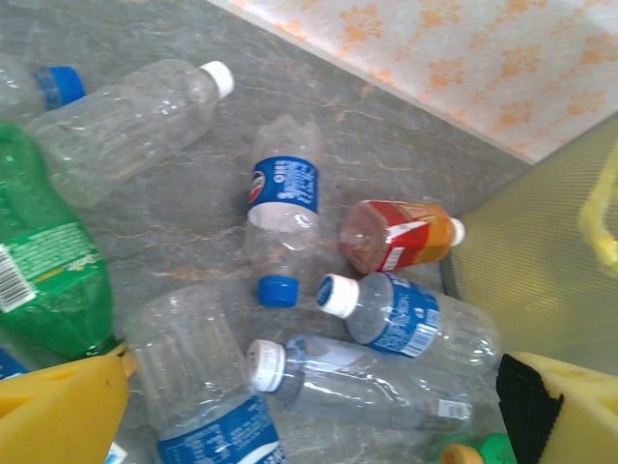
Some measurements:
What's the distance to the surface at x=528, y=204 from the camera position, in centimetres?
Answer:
It's about 33.6cm away.
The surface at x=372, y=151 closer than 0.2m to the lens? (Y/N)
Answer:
N.
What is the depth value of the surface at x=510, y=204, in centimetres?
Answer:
About 36.1cm.
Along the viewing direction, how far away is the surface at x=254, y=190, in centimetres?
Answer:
Somewhere near 30.3cm.
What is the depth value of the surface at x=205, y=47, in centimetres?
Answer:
Roughly 38.3cm from the viewpoint.
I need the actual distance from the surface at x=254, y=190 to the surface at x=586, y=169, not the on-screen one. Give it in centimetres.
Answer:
Best guess: 25.6cm.
